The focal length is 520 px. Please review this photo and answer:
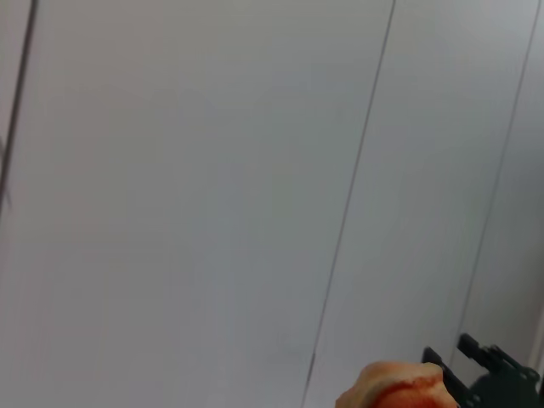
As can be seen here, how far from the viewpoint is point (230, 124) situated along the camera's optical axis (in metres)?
0.438

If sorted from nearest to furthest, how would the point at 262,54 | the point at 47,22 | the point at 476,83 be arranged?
1. the point at 47,22
2. the point at 262,54
3. the point at 476,83

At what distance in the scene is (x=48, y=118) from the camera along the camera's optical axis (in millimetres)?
352

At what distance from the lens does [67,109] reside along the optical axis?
358 mm

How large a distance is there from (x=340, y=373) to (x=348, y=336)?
0.145 ft

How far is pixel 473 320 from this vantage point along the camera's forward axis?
2.421ft

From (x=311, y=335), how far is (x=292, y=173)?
17.7cm

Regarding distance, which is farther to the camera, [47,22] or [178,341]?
[178,341]

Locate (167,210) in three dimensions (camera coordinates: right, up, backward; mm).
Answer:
(-79, -3, -417)

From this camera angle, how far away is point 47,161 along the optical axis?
357mm

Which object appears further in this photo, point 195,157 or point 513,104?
point 513,104

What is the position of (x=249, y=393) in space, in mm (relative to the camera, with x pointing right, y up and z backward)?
(-16, -183, -507)

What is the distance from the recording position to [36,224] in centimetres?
36.0

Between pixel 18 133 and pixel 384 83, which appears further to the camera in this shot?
pixel 384 83

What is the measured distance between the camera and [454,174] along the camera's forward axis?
2.116 feet

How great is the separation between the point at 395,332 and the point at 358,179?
213 mm

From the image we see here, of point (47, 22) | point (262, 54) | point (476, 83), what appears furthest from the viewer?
point (476, 83)

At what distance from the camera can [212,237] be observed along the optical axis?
1.468 ft

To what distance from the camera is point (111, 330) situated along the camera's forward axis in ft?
1.338

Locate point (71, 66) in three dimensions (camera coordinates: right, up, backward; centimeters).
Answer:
(-13.2, 9.5, -35.5)

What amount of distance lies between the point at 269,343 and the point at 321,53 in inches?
11.15

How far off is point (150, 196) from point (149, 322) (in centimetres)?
10.5

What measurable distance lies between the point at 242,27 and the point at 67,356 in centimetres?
29.3
